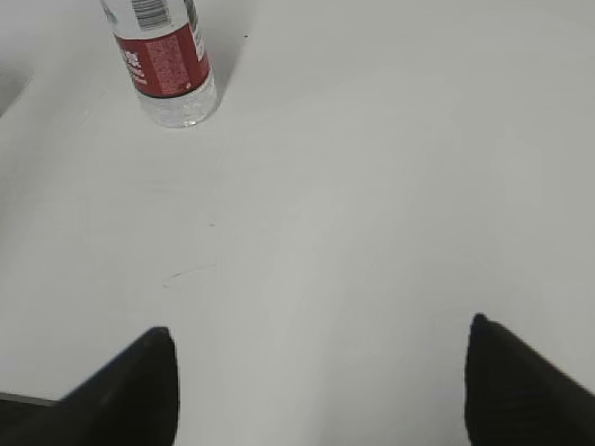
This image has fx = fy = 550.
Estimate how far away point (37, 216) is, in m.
0.408
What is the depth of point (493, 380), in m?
0.103
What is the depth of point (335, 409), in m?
0.320
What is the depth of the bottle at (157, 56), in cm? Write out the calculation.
Real size: about 6.0 cm
Opposite edges: (125, 65), (204, 44)
Size in the image = sqrt((204 - 125)^2 + (65 - 44)^2) = 82 px
Depth = focal length * real size / size in the image = 550 * 6.0 / 82 = 40.2 cm
